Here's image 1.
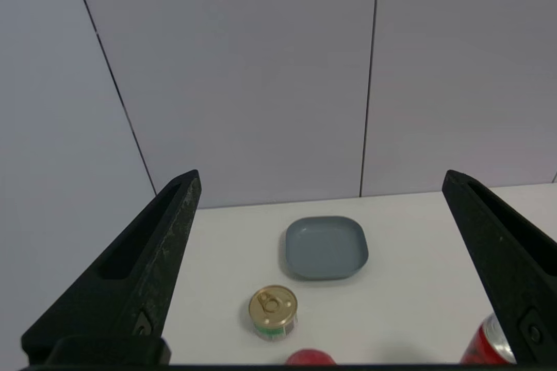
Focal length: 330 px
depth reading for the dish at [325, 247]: 56.4 centimeters.
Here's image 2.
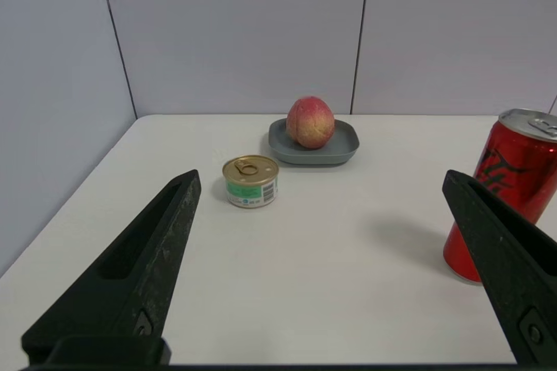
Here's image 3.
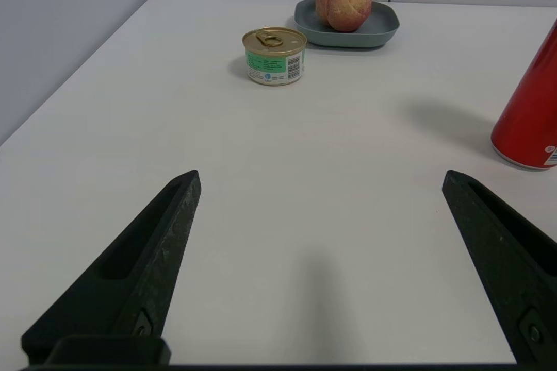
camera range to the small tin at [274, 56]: 32.2 centimeters.
